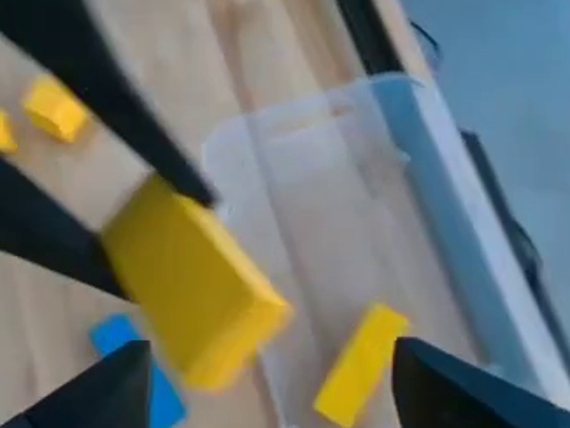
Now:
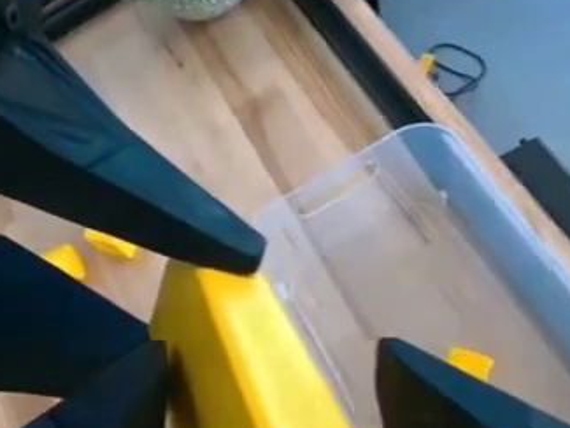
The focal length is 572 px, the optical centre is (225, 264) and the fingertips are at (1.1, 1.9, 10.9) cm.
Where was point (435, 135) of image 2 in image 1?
[408, 91]
